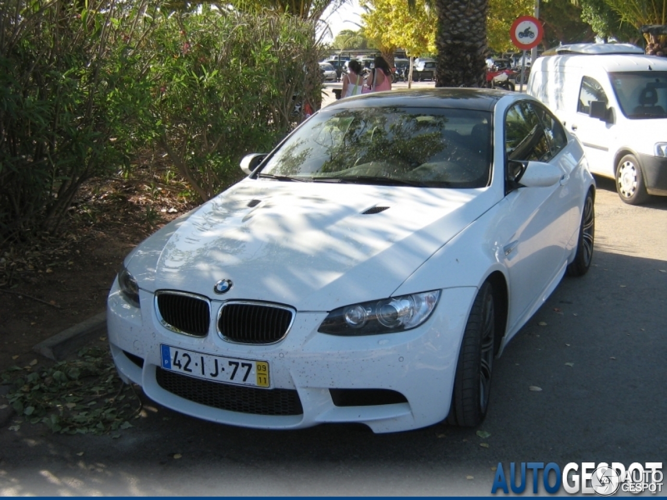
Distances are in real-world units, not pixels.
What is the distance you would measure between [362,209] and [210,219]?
876mm

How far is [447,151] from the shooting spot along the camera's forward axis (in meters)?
4.70

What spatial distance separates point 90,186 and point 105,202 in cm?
31

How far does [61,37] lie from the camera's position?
19.2ft

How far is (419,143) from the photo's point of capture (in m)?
4.79

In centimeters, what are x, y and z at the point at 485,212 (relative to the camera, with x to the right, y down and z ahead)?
(83, -21, 411)

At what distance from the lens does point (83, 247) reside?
21.6 feet

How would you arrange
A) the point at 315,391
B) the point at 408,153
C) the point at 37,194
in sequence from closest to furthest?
the point at 315,391, the point at 408,153, the point at 37,194

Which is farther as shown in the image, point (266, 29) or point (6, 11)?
point (266, 29)

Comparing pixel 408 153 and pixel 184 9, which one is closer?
pixel 408 153

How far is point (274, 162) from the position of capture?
17.0ft

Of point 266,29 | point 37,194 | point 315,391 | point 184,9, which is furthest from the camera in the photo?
point 184,9

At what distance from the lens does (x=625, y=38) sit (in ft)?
138

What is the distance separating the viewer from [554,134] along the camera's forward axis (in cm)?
606

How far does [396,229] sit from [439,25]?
30.3 feet

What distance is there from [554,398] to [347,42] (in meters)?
13.0

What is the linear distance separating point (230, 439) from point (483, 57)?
9.99 meters

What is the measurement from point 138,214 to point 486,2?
23.8 feet

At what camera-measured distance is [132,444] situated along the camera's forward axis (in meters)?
3.74

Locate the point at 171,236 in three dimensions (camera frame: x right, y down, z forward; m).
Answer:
(-0.89, -0.08, 4.15)

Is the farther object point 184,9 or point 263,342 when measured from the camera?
point 184,9

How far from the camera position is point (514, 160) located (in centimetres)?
476

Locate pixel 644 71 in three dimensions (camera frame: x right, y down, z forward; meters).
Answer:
(4.29, -2.46, 10.38)
